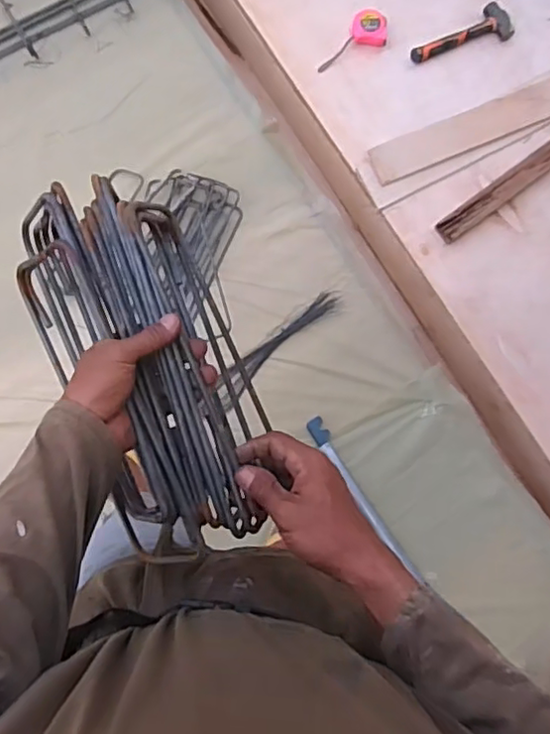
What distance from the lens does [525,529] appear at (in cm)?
146.4

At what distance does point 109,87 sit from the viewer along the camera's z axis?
1597 millimetres

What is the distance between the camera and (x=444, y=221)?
154.5cm

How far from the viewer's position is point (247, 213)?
4.954 feet

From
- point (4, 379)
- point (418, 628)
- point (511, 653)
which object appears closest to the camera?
point (418, 628)

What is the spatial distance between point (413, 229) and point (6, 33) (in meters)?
1.213

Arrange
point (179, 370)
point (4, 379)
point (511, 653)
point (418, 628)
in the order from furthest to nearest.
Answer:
point (4, 379), point (511, 653), point (179, 370), point (418, 628)

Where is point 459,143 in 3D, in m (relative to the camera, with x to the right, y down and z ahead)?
(0.474, -0.580, 1.558)

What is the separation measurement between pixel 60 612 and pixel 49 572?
0.030 m

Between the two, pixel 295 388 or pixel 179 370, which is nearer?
pixel 179 370

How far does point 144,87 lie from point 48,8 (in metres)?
0.340

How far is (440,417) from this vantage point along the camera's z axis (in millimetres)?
1505

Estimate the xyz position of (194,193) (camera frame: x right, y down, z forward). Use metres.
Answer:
(-0.202, -0.437, 1.491)

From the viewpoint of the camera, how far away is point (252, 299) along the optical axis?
146.9cm

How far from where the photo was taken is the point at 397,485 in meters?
1.508

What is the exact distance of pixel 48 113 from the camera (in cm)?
158.3

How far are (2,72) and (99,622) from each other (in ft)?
5.152

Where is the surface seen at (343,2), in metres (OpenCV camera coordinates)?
(0.192, -1.027, 1.651)

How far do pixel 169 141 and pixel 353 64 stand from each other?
55.0cm

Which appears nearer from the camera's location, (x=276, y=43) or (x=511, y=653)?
(x=511, y=653)

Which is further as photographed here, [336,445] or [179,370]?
[336,445]

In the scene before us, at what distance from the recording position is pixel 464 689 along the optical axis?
0.418 m

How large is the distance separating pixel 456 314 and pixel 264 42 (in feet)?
3.006
